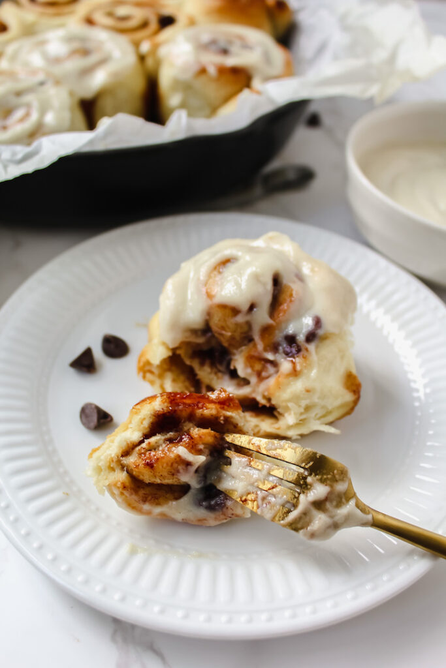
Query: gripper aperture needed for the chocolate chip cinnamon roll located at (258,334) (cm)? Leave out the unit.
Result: 9.0
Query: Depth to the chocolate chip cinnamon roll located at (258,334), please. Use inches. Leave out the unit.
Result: 15.0
